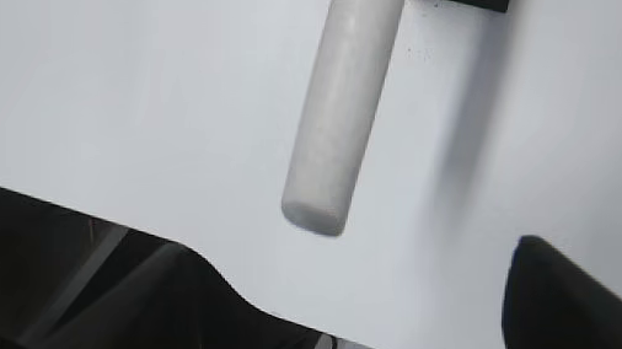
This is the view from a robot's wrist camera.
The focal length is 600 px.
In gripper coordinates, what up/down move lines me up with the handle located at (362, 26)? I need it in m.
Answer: Up by 0.04 metres.
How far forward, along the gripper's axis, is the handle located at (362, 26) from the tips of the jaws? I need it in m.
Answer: Roughly 0.05 metres.
